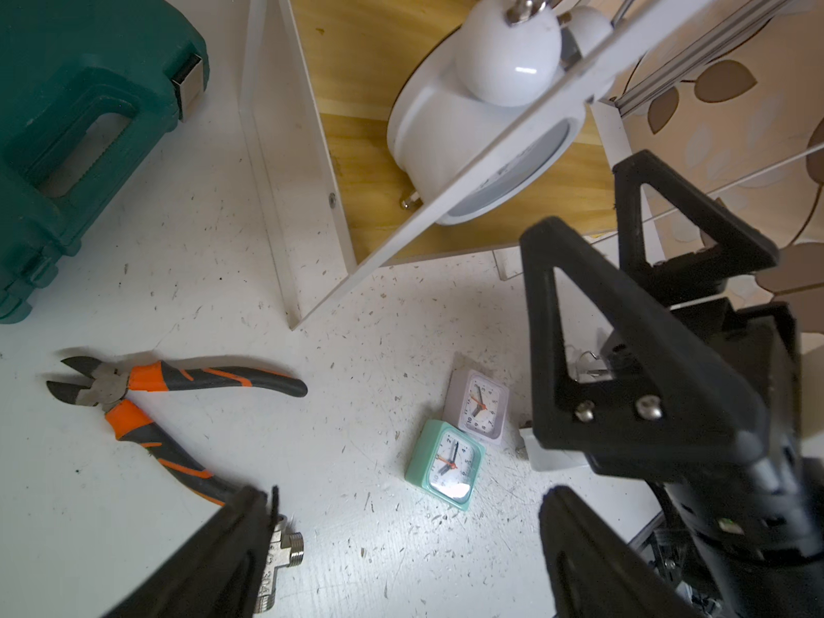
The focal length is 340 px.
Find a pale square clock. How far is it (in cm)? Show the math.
Location: (480, 406)
Edges: (446, 398), (507, 414)
Span in the image = √((507 - 446)² + (414 - 398)²) = 63 px
Real span ≈ 6.9 cm
Depth = focal length × real span / span in the image = 340 × 6.9 / 63 = 37.2 cm
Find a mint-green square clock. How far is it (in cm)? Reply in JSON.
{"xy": [445, 462], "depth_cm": 31.7}
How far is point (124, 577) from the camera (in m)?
0.22
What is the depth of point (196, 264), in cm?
27.4
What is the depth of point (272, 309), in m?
0.30
